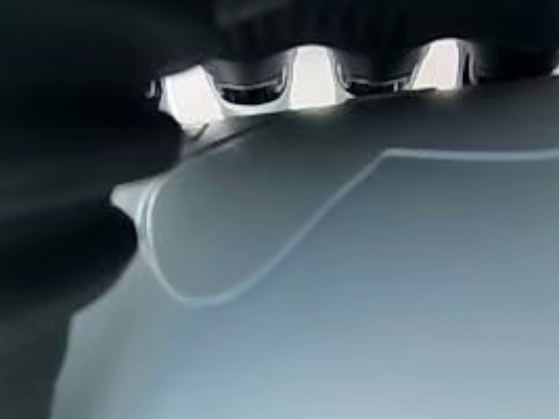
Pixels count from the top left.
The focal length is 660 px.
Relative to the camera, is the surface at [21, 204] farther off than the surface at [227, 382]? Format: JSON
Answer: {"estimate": false}
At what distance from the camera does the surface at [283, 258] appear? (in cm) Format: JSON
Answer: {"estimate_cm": 9.5}
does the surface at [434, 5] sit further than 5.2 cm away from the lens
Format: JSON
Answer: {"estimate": true}
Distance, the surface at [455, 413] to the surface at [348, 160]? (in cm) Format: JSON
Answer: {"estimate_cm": 4.0}
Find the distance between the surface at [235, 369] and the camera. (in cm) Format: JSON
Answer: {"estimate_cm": 9.0}
